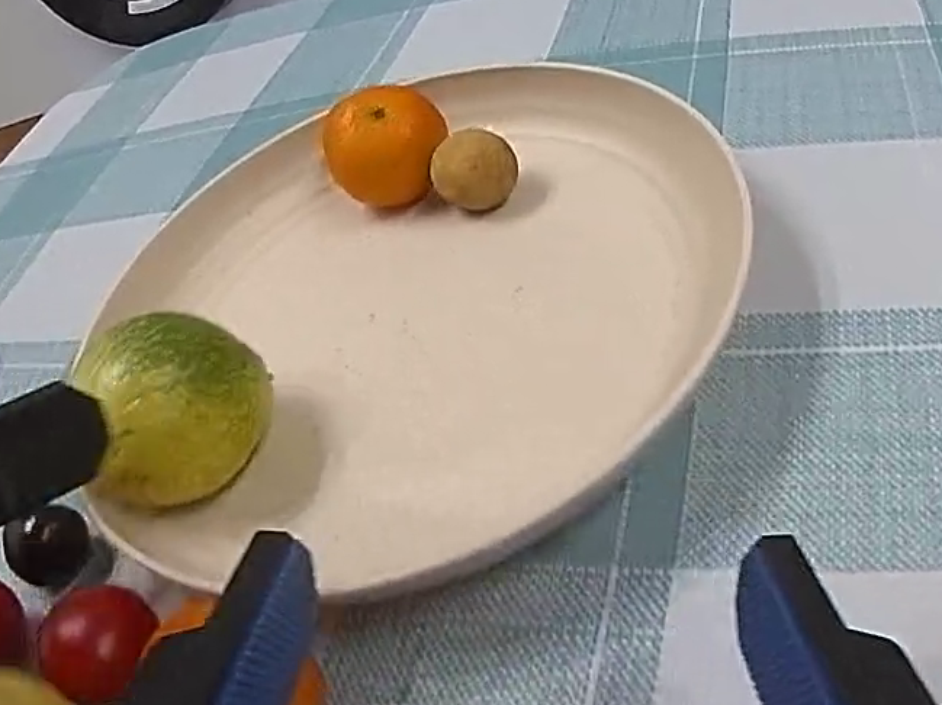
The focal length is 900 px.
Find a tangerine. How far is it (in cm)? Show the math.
Location: (382, 135)
Edge pixels: (360, 201), (400, 85)
Size in the image = √((400 − 360)² + (201 − 85)²) = 123 px
Physical size ≈ 3.9 cm
Distance = focal length × physical size / size in the image = 900 × 3.9 / 123 = 28.5 cm
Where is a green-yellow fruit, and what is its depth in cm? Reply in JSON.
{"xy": [180, 390], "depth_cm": 19.5}
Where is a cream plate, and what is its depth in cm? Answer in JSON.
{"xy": [471, 377], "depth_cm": 22.8}
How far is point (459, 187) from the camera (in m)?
0.27
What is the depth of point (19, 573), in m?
0.21
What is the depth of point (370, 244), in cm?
27.9
